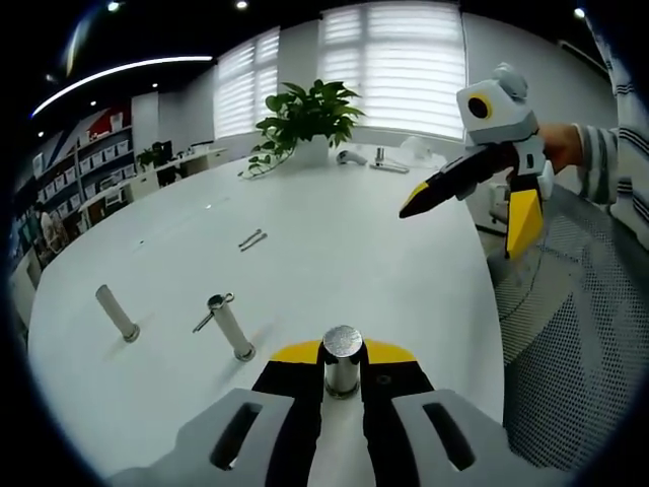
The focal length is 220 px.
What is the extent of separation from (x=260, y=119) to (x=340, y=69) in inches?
56.56

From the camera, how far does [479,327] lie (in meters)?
0.170

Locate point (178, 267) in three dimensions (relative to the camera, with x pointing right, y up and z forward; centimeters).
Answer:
(-22.8, -2.8, 24.5)

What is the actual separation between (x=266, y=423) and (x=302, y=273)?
0.664ft

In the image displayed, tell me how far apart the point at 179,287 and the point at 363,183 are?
1.694ft

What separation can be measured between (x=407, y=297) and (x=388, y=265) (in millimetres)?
58

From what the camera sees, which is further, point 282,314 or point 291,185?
point 291,185

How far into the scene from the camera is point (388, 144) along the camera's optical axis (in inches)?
81.84

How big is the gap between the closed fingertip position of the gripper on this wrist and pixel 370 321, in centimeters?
7.7

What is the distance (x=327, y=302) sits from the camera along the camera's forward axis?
20.7 cm

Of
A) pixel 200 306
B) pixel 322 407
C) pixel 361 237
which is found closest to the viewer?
pixel 322 407

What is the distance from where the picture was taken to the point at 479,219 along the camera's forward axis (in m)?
2.029

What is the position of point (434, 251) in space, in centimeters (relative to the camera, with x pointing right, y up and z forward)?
(13.8, -0.4, 28.9)

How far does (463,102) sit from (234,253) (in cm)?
33.5

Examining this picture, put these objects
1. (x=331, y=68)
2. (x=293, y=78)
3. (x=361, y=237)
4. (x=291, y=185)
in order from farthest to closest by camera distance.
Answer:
(x=293, y=78) > (x=331, y=68) > (x=291, y=185) > (x=361, y=237)

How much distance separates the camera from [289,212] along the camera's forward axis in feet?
1.302

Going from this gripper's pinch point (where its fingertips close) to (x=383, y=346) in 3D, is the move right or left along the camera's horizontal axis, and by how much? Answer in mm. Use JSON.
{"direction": "right", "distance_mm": 19}

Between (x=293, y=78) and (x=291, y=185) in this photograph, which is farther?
(x=293, y=78)

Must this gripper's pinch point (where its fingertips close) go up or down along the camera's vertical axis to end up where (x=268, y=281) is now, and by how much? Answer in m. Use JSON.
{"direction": "up", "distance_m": 0.021}

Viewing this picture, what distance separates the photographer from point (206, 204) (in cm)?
46.4

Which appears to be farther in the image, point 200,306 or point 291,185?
point 291,185

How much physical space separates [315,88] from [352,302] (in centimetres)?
81.2

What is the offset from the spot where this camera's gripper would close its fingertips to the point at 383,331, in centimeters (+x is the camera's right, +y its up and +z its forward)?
(3.6, -1.5, 6.1)

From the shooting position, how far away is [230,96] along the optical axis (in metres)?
2.642

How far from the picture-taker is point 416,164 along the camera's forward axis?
93.4cm

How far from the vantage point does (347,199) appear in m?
0.464

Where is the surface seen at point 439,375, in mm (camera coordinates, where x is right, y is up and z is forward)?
(80, -101, 134)
